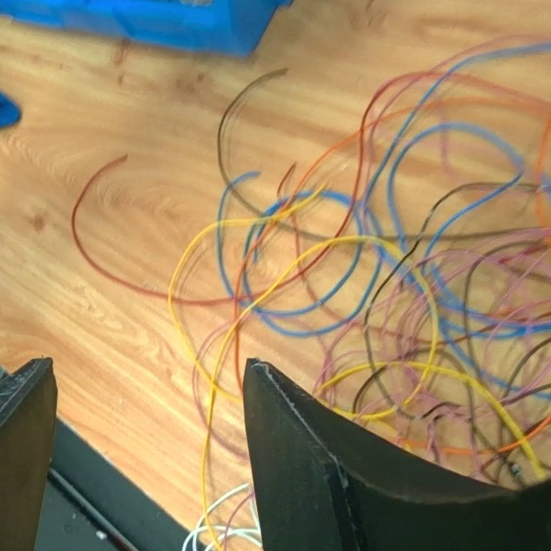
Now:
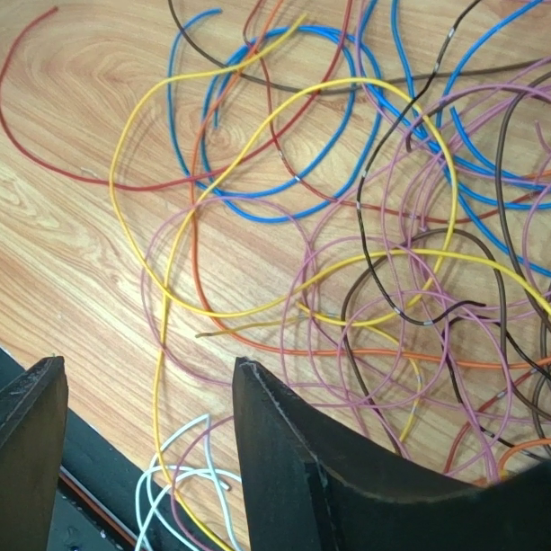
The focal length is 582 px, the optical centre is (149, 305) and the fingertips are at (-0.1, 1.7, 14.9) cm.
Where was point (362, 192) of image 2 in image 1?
[368, 317]
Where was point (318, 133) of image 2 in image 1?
[334, 271]
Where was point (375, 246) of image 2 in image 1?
[378, 358]
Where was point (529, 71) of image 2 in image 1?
[485, 243]
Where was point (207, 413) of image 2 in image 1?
[245, 484]
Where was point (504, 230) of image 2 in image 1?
[471, 352]
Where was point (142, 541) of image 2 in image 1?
out of view
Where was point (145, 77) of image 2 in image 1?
[198, 217]
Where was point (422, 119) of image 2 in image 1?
[412, 269]
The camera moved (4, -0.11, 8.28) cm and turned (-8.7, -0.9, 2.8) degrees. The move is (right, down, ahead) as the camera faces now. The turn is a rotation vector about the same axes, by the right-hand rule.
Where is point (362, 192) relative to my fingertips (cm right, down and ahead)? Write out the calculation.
Same point in image 1: (368, 317)
Lens distortion: small
Without the rotation = (368, 317) rotated by (8.7, 0.9, -2.8) degrees = (379, 217)
Disparity in y = 217 - 192 = 25 px
Pixels from centre = 217 - 305 = -88 px
Depth = (focal length · move down - pixels from centre · move ahead) / disparity = (582 · (-0.11) - (-88) · 8.28) / 25 = (-64.02 - (-728.64)) / 25 = 664.62 / 25 = 26.6 cm
Right of the camera = (x - centre x) · depth / focal length = (362 - 149) · 26.6 / 582 = 9.7 cm
Down from the camera = (y - centre y) · depth / focal length = (192 - 305) · 26.6 / 582 = -5.2 cm
From the fingertips = (right, down, depth) - fingertips = (9.7, -5.2, 26.6) - (-0.1, 1.7, 14.9) = (9.8, -6.9, 11.7) cm
If I closed now, would that point be between the fingertips? no
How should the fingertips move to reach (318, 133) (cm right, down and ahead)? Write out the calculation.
Same point in image 1: (334, 271)
Lens distortion: small
Without the rotation = (334, 271) rotated by (8.7, 0.9, -2.8) degrees = (344, 171)
Disparity in y = 171 - 133 = 38 px
Pixels from centre = 171 - 305 = -134 px
Depth = (focal length · move down - pixels from centre · move ahead) / disparity = (582 · (-0.11) - (-134) · 8.28) / 38 = (-64.02 - (-1109.52)) / 38 = 1045.5 / 38 = 27.5 cm
Right of the camera = (x - centre x) · depth / focal length = (318 - 149) · 27.5 / 582 = 8.0 cm
Down from the camera = (y - centre y) · depth / focal length = (133 - 305) · 27.5 / 582 = -8.1 cm
From the fingertips = (right, down, depth) - fingertips = (8.0, -8.1, 27.5) - (-0.1, 1.7, 14.9) = (8.1, -9.8, 12.6) cm
If I closed now, would that point be between the fingertips? no
